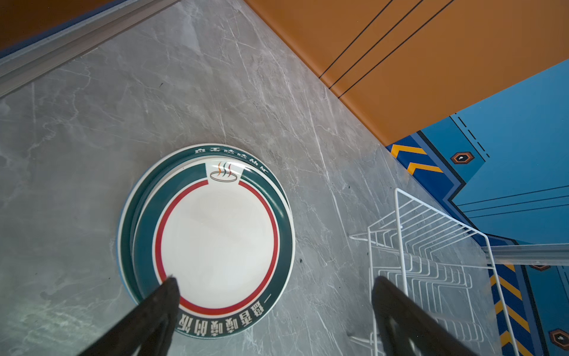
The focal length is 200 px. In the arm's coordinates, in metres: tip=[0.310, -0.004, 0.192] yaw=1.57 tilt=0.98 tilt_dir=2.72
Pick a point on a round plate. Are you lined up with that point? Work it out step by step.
Round plate: pixel (214, 236)
Going straight down, the gripper lands at: (199, 275)
Offset right in the image ≈ 0.011 m
Offset up in the image ≈ 0.040 m
Image right, in the arm's axes = (cos(yaw), sin(yaw)) = (cos(1.57), sin(1.57)) = (0.001, 1.000)
Image up, in the arm's axes = (-sin(yaw), cos(yaw)) = (-1.000, 0.001)
Move = offset right * image right + offset up * image up = 0.011 * (0.001, 1.000) + 0.040 * (-1.000, 0.001) = (-0.040, 0.011) m
Goal = tip + move = (0.310, -0.004) + (-0.040, 0.011) = (0.270, 0.007) m
Length of the move = sqrt((-0.040)^2 + 0.011^2) = 0.041 m
Lined up (within 0.02 m)? 0.041 >= 0.02, so no
